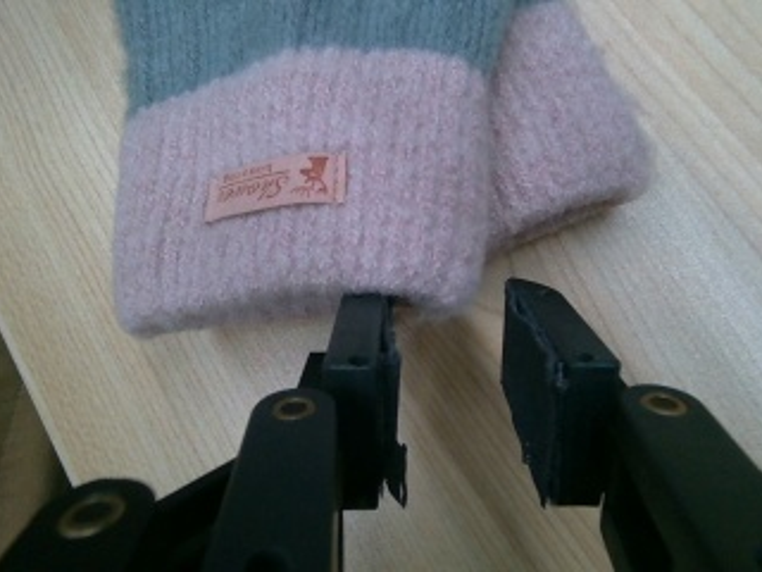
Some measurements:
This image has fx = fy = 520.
[request] How far into the scene is the glove at (570, 144), counting from the camera, in centimeters?
[reply] ~11.4 cm
[request] How far into the scene is the thick pink ribbed cuff at (389, 108), counting from the camera, in centimeters?
[reply] ~10.7 cm
[request] Could you tell me the width of the thick pink ribbed cuff at (389, 108), in centimeters?
[reply] ~5.6 cm
[request] Length of the thick pink ribbed cuff at (389, 108) (longest side), in centimeters?
[reply] ~8.3 cm
